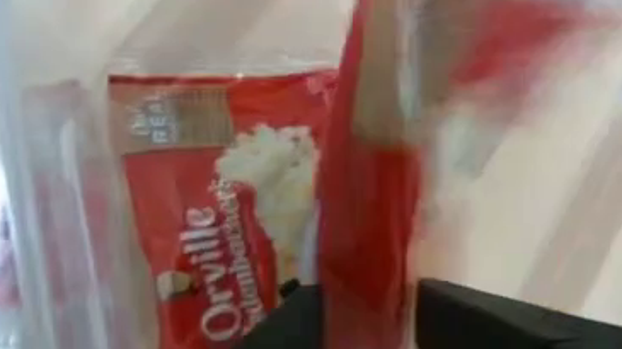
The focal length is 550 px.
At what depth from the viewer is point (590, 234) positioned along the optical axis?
33.5cm

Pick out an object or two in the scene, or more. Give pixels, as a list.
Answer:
- blurred red popcorn bag [367,240]

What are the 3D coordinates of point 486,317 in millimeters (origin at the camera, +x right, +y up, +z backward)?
(25, -21, -78)

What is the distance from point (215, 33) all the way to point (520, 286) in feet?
0.710

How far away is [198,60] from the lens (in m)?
0.263

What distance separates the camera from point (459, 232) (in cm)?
30.0

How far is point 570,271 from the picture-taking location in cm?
32.5

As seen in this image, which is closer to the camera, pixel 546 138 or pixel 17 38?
pixel 17 38

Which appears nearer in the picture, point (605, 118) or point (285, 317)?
point (285, 317)

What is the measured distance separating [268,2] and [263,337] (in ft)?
0.765

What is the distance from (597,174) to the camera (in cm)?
34.6

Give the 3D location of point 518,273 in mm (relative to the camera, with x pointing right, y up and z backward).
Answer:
(120, -57, -313)

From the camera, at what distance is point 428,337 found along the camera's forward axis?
0.088m

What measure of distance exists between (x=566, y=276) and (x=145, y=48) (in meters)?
0.266

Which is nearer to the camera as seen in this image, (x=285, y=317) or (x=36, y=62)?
(x=285, y=317)

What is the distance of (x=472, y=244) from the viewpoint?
0.303 metres

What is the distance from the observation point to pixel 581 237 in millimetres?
333

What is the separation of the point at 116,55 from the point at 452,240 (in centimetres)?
19.2
